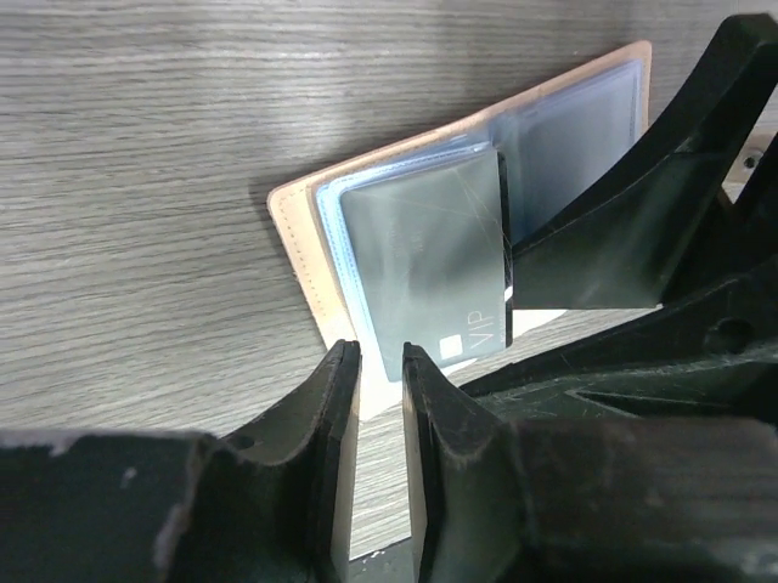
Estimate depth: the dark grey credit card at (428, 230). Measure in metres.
0.155 metres
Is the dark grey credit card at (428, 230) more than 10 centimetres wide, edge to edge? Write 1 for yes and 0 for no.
0
